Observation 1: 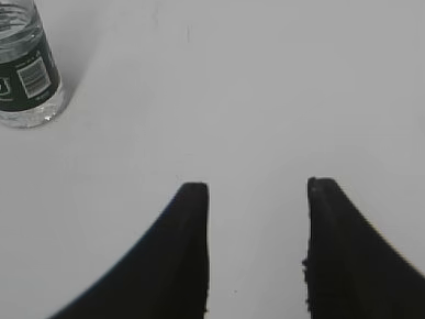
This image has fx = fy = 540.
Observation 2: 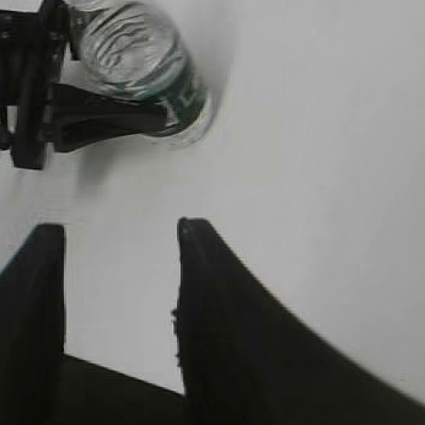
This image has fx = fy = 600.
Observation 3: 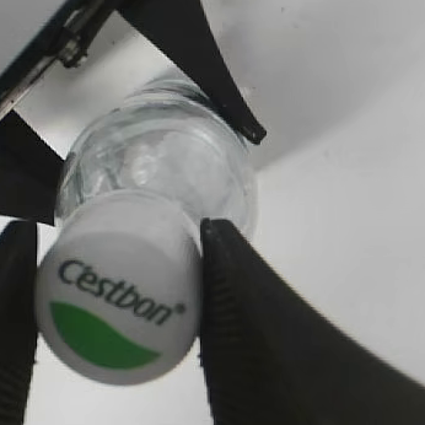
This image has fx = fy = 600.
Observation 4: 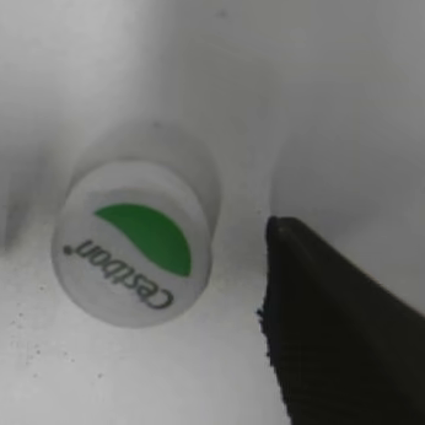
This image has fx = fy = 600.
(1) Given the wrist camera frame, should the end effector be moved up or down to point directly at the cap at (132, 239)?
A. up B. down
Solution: A.
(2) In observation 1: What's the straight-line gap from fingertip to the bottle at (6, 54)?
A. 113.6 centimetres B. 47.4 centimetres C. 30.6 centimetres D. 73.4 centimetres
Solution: C.
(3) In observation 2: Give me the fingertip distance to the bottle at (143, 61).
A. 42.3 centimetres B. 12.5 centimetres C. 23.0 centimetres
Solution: C.
